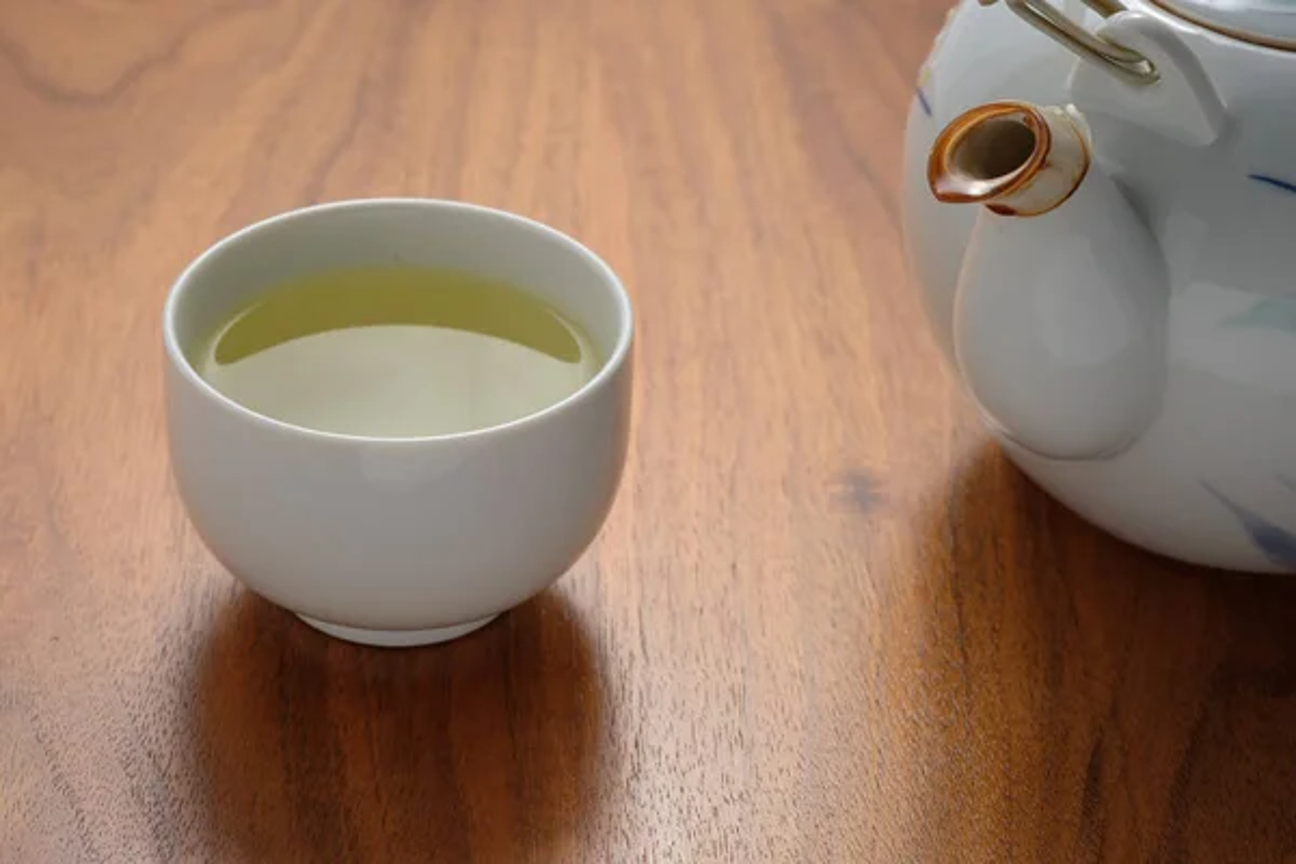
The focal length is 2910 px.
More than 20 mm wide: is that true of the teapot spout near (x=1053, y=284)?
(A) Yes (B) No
A
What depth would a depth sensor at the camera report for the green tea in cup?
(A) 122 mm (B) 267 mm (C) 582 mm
C
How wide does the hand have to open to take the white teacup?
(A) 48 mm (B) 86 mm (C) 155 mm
B
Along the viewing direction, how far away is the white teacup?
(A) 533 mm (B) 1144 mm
A
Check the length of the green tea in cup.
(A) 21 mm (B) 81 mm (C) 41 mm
B
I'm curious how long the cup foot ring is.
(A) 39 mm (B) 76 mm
A
